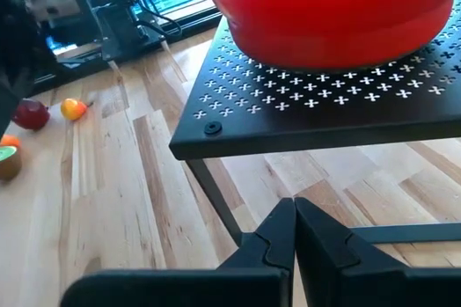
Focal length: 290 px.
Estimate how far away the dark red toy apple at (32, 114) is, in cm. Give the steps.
Physical span ~ 4.6 cm
Edges: (26, 129), (38, 101)
Span in pixels = sqrt((38 - 26)**2 + (129 - 101)**2) = 30 px
Distance = focal length * physical span / span in pixels = 290 * 4.6 / 30 = 44.5 cm
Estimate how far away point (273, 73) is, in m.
0.182
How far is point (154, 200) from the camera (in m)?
0.307
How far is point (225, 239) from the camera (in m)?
0.259
